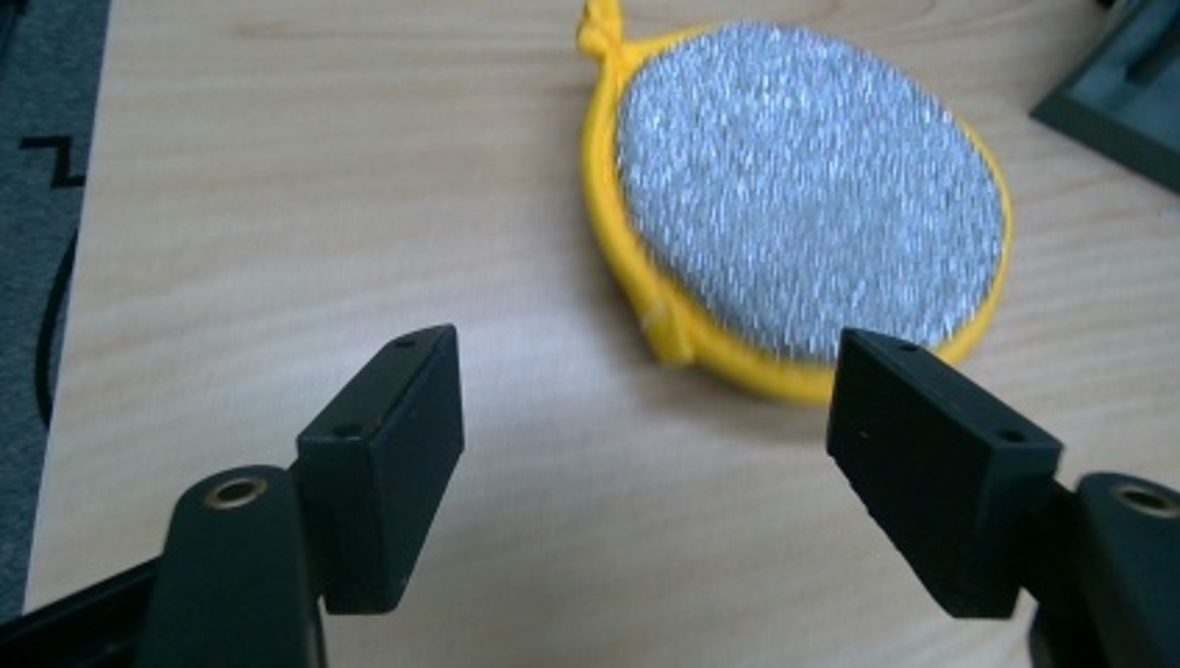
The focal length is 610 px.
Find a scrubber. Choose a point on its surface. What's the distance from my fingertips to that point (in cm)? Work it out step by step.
Where the fingertips would meet: pixel (641, 374), depth ≈ 11.4 cm
Scrubber: pixel (808, 196), depth ≈ 15.1 cm
Ahead = object depth − fingertip depth = 15.1 − 11.4 = 3.7 cm
Right of the fingertips ≈ 4.5 cm
Down from the fingertips ≈ -4.2 cm
Distance = √(ahead² + right² + down²) = √(3.7² + 4.5² + (-4.2)²) = 7.2 cm
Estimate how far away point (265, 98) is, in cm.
18.3
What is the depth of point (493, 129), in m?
0.187
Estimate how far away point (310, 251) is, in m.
0.162
